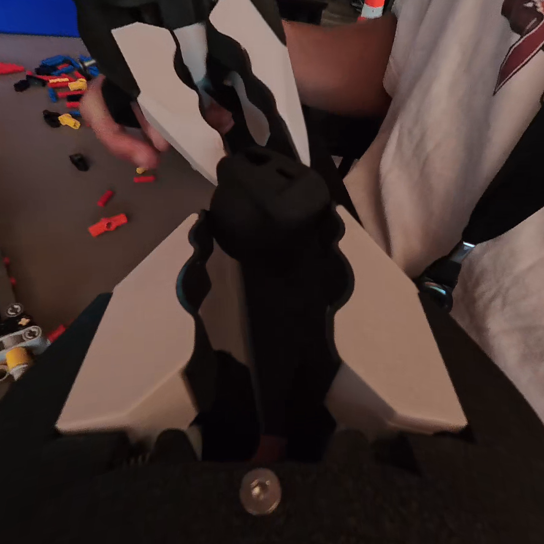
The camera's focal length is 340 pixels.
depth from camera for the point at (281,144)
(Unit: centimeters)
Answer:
15.0 centimeters
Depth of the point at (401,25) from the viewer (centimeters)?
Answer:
28.3 centimeters
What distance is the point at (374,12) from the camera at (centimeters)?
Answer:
178.1 centimeters
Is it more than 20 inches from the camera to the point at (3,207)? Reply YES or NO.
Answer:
NO
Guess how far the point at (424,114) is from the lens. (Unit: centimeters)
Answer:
23.8 centimeters
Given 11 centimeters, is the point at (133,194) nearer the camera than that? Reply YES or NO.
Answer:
NO
